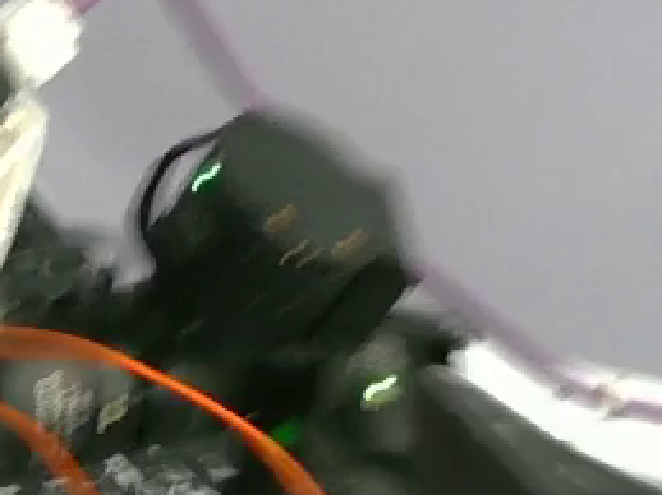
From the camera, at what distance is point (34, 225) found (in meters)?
0.86

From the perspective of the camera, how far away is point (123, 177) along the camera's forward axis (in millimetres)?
906

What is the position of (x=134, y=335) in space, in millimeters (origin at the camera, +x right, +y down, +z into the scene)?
(-60, 27, 298)

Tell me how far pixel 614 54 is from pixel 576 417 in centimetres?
43.1

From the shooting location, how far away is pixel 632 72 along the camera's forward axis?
2.447 feet

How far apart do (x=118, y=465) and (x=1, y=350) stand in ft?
1.72

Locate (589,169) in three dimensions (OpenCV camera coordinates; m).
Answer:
(0.192, -0.059, 0.781)

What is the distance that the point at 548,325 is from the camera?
83.7 centimetres

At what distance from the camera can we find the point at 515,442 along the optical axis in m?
0.11

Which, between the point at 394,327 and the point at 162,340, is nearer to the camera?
the point at 162,340

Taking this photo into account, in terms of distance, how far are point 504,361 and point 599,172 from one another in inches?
17.02

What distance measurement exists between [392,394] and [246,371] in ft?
0.18

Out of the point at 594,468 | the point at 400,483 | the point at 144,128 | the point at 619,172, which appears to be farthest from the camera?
the point at 144,128

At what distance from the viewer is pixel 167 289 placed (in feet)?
0.96

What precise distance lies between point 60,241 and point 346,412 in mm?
597

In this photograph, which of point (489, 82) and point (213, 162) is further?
point (489, 82)

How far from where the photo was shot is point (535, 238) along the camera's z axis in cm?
81.2

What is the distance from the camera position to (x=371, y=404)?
0.34 m

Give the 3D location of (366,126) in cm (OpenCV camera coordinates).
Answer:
(2.7, -9.8, 81.8)

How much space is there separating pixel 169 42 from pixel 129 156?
11.6 centimetres

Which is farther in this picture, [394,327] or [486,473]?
[394,327]

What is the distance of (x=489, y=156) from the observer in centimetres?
80.0

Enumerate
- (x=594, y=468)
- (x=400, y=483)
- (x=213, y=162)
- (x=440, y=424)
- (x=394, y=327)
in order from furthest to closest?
(x=394, y=327) → (x=400, y=483) → (x=213, y=162) → (x=440, y=424) → (x=594, y=468)
